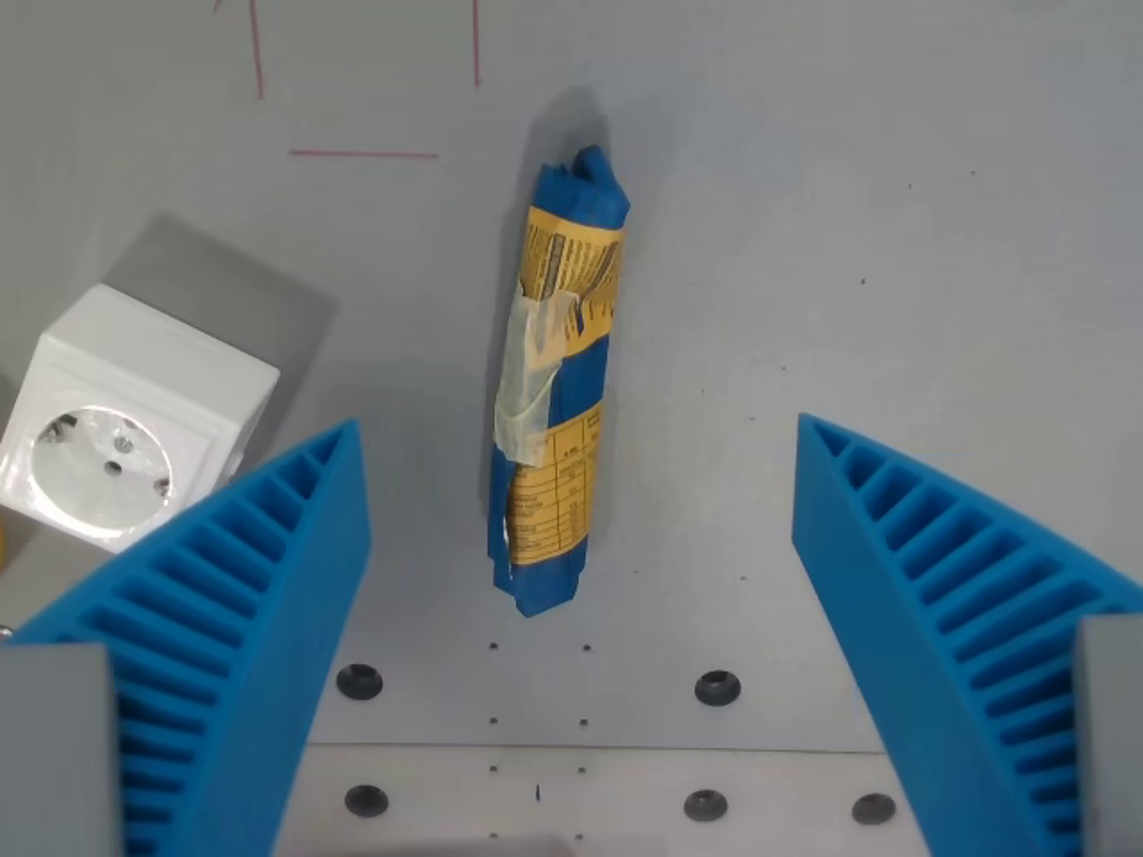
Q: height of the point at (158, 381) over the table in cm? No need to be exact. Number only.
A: 4
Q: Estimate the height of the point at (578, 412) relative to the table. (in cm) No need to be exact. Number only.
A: 2
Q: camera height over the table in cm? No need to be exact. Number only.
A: 34
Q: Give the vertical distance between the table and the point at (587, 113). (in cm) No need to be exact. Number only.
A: 0
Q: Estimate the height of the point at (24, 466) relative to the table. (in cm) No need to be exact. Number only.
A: 4
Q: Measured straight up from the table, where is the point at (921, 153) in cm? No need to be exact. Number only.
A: 0
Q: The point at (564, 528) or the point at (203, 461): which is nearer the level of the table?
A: point at (564, 528)
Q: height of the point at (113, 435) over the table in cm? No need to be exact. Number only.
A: 3
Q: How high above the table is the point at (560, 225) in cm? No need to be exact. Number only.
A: 3
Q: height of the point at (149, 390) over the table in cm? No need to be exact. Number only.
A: 4
